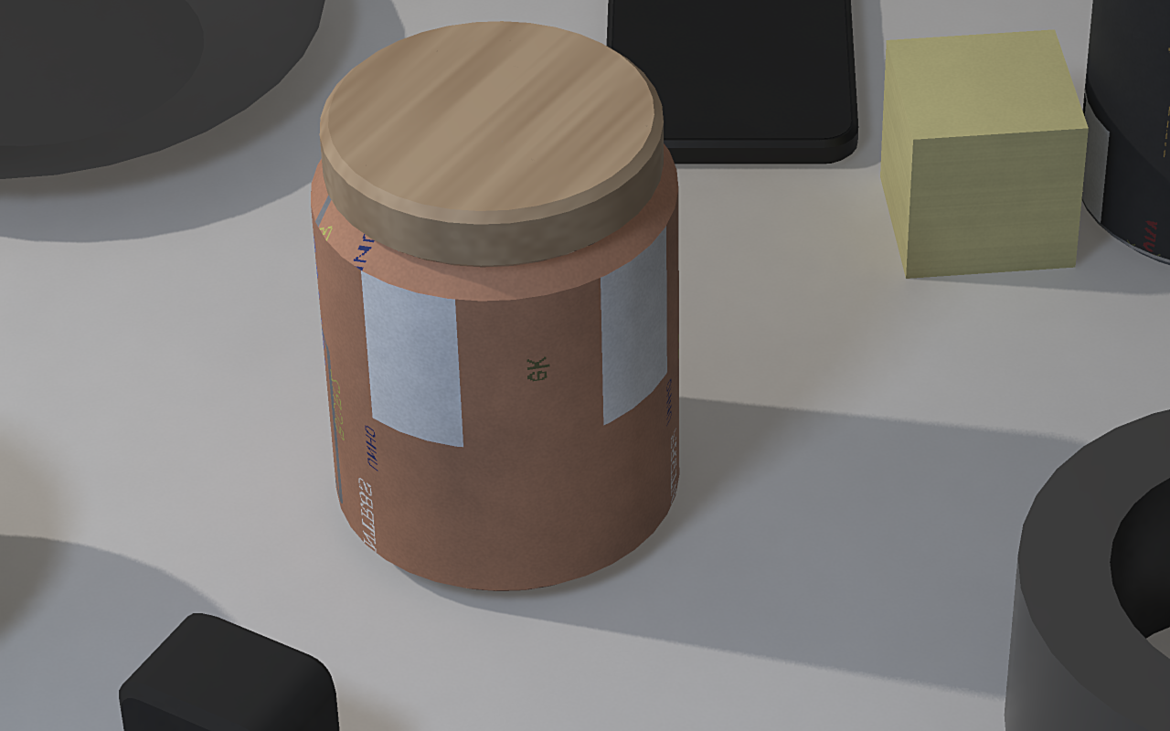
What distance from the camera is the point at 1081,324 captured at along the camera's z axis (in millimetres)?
849

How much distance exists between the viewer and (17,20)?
0.957 m

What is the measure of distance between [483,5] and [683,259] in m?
0.132

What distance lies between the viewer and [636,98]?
0.737 meters

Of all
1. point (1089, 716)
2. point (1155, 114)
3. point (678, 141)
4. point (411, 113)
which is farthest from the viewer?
point (678, 141)

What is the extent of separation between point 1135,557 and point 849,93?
0.708 ft

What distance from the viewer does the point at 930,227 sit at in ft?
2.804

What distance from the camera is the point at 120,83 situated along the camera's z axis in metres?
0.932

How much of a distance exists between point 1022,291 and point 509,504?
0.573 ft

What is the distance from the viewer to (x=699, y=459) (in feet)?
2.665

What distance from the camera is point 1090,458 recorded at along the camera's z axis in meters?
0.737

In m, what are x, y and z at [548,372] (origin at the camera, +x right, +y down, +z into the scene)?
(-0.008, 0.001, 0.730)

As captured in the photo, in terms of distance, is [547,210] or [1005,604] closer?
[547,210]

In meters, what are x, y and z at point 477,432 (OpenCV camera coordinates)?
(-0.024, 0.015, 0.739)

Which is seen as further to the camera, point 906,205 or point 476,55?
point 906,205

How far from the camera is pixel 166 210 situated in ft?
2.931

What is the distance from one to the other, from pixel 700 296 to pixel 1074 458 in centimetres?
15.1
